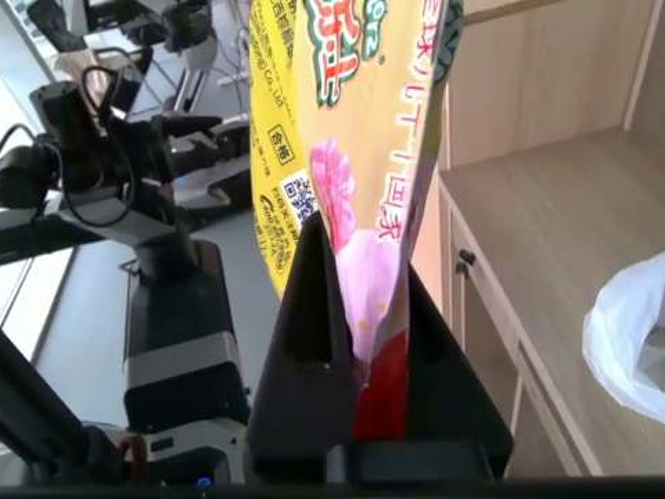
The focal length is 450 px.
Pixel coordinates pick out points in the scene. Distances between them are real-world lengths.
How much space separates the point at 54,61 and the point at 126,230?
2.56 m

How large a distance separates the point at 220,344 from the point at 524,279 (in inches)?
16.54

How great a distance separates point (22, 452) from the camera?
328 millimetres

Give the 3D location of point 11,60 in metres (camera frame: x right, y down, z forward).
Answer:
(-1.772, -1.047, 2.344)

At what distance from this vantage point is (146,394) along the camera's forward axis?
20.70 inches

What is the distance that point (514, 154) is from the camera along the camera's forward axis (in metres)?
0.83

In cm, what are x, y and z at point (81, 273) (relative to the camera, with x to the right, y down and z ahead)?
(-117.1, 11.3, 200.9)

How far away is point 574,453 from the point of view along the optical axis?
1.554 ft

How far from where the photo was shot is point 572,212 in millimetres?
703

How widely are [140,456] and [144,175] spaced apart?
12.83 inches

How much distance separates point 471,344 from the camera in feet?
3.62

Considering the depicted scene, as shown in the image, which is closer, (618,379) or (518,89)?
(618,379)

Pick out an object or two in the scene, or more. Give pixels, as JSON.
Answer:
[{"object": "packet", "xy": [374, 165]}]

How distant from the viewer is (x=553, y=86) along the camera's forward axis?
75.7 centimetres

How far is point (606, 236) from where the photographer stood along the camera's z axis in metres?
0.66

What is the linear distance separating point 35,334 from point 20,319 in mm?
157

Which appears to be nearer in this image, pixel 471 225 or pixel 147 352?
pixel 147 352

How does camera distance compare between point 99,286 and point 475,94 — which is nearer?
point 475,94
